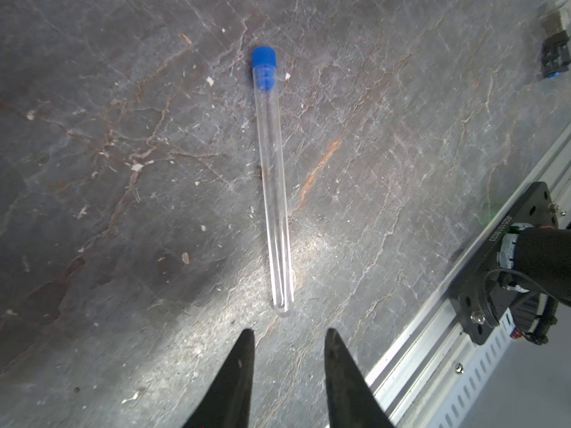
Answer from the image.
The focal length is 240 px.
Input: Work out how far point (152,409) is from the camera's viewpoint.
1: 8.9cm 2: 13.7cm
Output: 2
Input: Does point (480,323) appear closer to the camera than point (170,284) in this picture?
1: No 2: Yes
Output: 1
Input: Could you estimate how far point (190,365) is from the camera?
1: 3.8cm 2: 28.1cm 3: 7.4cm 4: 14.4cm
Output: 4
Input: Could you tell me how far apart point (152,409) and point (238,139) really are?
1: 15.5cm 2: 24.0cm 3: 37.1cm 4: 57.3cm
Output: 1
Input: Given 20cm, is point (238,139) nearer the camera than that?
1: No 2: Yes
Output: 2
Input: Is point (137,117) out past 30cm from the camera?
1: No 2: Yes
Output: 1
Input: Measure how far point (190,365) and point (568,202) are from each other.
1: 49.0cm 2: 102.4cm
Output: 1
